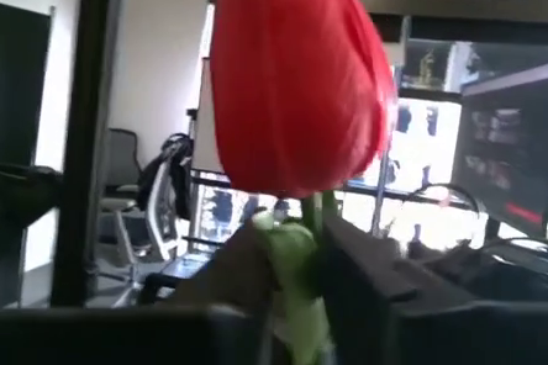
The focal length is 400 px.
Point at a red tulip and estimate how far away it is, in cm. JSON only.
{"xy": [305, 93], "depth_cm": 8.6}
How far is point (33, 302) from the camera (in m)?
2.543
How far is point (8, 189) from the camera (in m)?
0.505
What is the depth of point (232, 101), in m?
0.089
